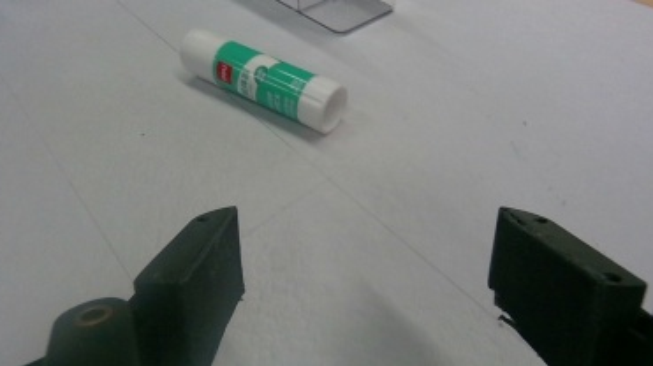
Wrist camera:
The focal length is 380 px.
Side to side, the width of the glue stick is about 2.3 cm.
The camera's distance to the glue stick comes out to 18.5 cm.
